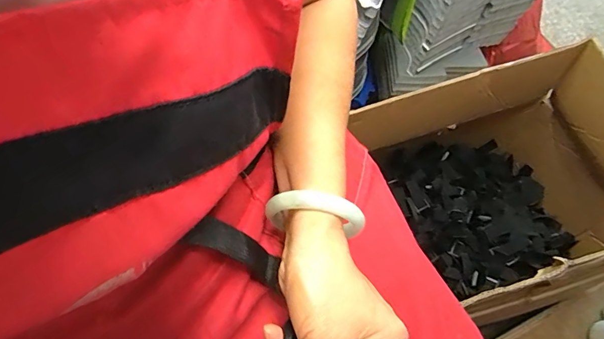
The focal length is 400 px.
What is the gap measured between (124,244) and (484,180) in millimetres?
845

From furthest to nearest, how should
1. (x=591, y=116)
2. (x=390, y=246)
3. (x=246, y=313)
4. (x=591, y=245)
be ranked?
1. (x=591, y=245)
2. (x=591, y=116)
3. (x=390, y=246)
4. (x=246, y=313)

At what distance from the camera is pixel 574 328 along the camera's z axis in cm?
82.6

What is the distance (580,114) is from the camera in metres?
0.774

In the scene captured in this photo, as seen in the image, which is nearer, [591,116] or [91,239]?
[91,239]

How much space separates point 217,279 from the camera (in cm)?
28.1

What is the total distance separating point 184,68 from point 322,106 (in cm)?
13.1

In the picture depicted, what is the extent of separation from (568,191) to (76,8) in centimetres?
98.3

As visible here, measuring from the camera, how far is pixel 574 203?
0.864 meters

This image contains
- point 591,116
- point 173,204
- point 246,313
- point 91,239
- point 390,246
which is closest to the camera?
point 91,239

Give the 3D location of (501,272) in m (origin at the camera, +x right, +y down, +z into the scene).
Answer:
(0.373, 0.196, 0.754)

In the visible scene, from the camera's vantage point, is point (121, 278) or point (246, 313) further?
point (246, 313)

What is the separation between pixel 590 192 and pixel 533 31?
0.406 m

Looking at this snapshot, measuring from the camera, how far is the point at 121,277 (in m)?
0.193

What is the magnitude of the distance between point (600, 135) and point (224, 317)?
0.765 metres

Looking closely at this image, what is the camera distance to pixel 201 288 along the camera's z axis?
27.6cm

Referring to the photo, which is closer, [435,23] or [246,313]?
[246,313]

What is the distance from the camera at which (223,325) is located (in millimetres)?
293

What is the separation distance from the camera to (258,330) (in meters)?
0.322

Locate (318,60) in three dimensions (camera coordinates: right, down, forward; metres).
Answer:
(0.011, -0.081, 0.305)

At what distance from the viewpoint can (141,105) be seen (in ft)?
0.600

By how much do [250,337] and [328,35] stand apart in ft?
0.809

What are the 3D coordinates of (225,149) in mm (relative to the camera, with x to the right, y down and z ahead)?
(-44, -11, 224)
